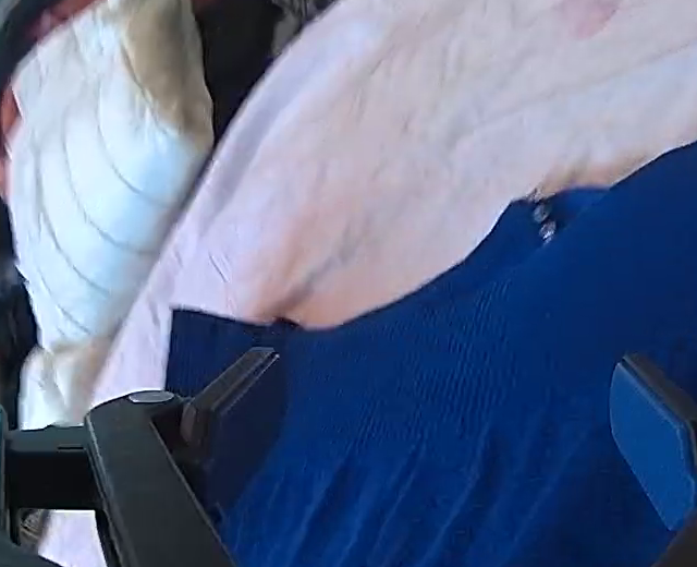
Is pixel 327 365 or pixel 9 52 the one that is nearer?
pixel 327 365

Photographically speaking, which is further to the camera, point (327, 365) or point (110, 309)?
point (110, 309)

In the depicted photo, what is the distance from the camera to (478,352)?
10.48 inches

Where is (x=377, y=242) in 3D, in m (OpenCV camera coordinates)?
(0.013, -0.018, 0.368)

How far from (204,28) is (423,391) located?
1.756 ft

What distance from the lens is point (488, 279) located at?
0.284 metres

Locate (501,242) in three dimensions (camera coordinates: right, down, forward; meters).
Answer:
(0.054, -0.014, 0.284)

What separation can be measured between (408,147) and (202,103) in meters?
0.297

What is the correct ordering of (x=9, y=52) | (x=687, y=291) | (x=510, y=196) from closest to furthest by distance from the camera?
(x=687, y=291) < (x=510, y=196) < (x=9, y=52)

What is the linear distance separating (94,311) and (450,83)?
458 millimetres

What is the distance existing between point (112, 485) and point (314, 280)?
1.070 ft

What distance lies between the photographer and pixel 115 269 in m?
0.686

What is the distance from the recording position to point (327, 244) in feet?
1.343

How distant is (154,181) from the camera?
0.625 meters

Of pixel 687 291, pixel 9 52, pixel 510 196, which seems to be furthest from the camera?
pixel 9 52

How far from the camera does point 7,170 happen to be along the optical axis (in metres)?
0.804

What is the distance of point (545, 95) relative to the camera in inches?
11.92

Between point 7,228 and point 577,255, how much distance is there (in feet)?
2.782

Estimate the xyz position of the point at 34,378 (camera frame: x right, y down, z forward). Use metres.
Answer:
(-0.306, 0.098, 0.749)

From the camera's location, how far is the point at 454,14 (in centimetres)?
40.7

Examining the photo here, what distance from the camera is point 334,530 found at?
29.0 centimetres

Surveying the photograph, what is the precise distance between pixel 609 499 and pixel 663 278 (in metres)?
0.063
